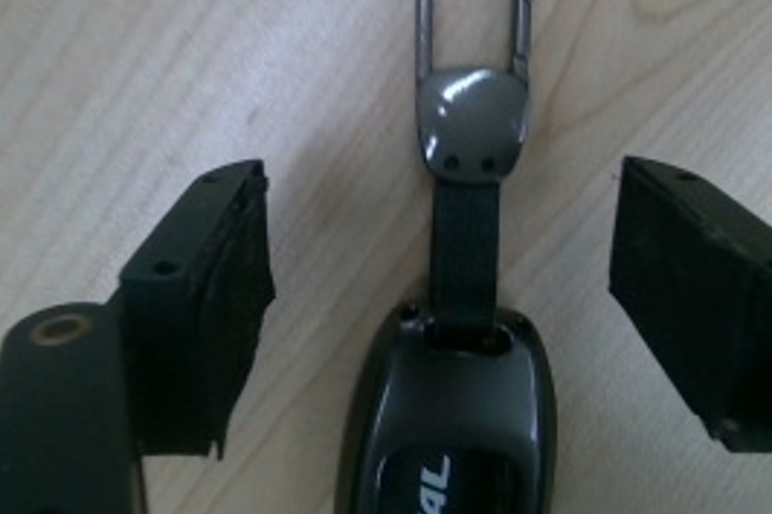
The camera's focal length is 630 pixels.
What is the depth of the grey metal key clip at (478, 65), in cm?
12.0
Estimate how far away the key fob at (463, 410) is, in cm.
12.3
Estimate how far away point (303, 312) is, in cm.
13.2
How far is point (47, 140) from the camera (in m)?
0.128
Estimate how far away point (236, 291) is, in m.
0.084
